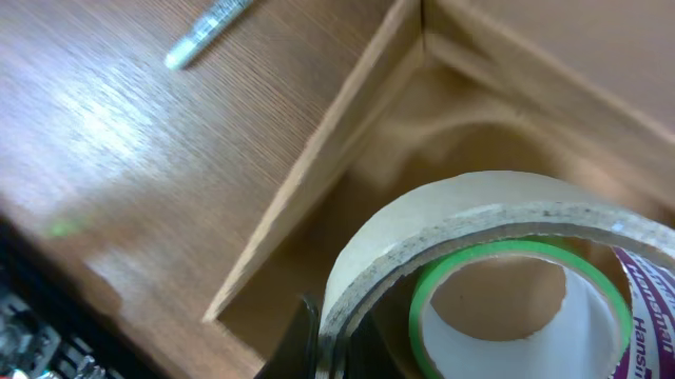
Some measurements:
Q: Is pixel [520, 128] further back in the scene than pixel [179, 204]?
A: no
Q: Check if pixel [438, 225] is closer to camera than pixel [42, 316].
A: yes
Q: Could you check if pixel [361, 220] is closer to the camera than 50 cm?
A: yes
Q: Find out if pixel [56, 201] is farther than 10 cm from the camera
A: yes
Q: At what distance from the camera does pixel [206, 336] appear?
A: about 26.3 cm
